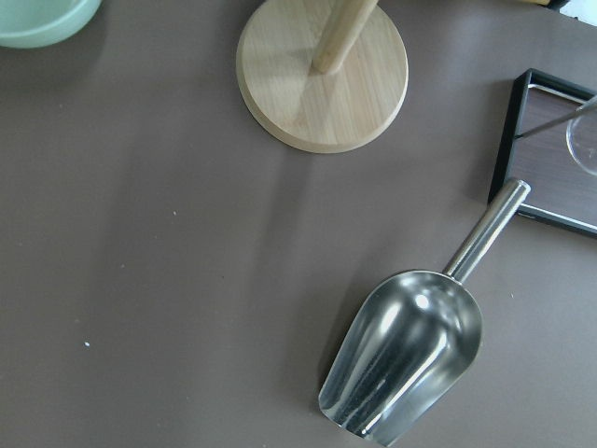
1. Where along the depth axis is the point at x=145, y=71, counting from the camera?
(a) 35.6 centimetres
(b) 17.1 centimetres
(a)
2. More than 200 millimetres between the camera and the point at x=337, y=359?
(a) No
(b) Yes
(b)
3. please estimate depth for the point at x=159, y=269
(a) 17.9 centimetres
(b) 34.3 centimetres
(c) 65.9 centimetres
(b)
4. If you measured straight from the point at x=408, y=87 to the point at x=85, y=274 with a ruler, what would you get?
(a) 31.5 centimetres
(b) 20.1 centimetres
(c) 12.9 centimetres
(a)
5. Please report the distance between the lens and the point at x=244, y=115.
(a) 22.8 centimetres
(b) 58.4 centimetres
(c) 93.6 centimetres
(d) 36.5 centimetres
(d)
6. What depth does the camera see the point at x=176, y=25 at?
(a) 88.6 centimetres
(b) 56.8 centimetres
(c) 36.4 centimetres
(c)
